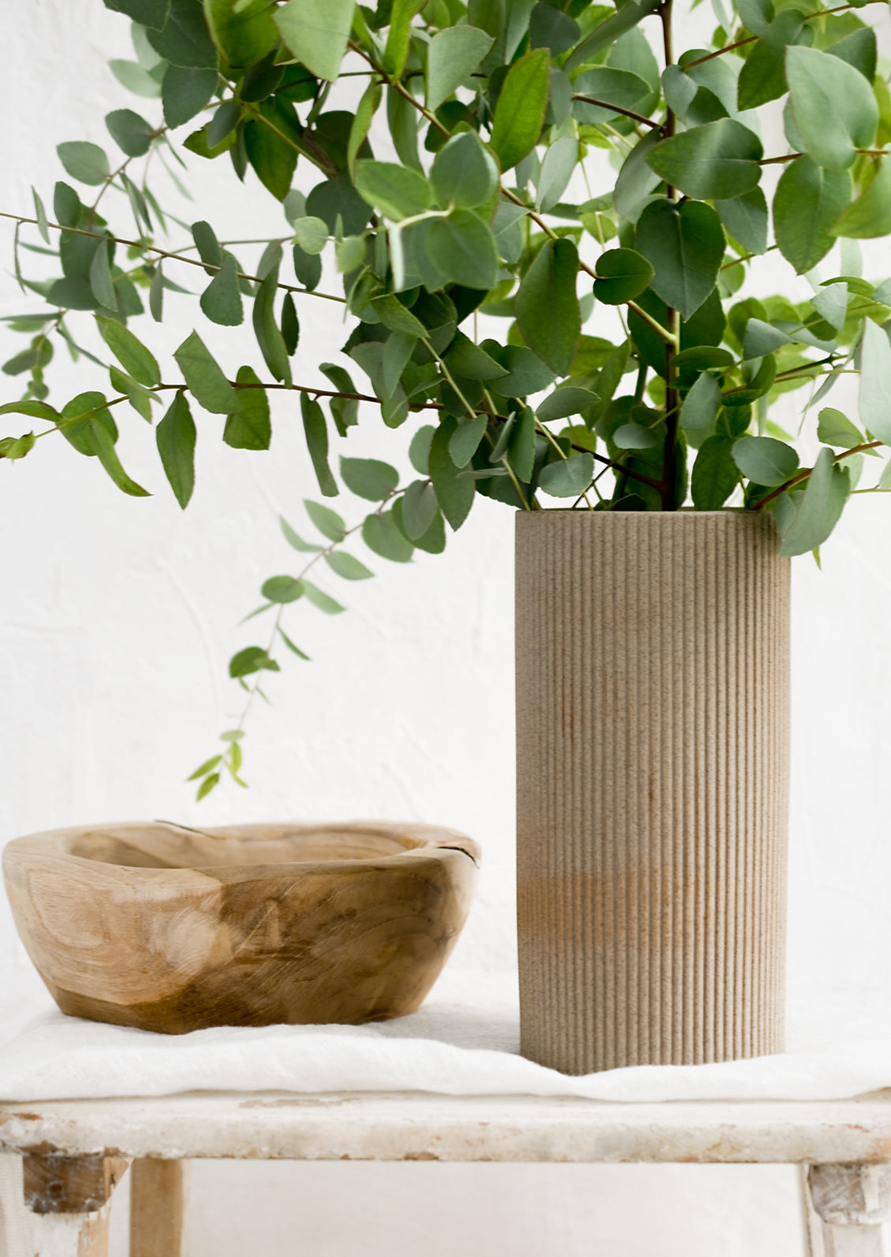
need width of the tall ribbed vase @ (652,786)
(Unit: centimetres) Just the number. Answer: 11.8
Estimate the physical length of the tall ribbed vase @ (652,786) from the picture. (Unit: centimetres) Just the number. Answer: 24.5
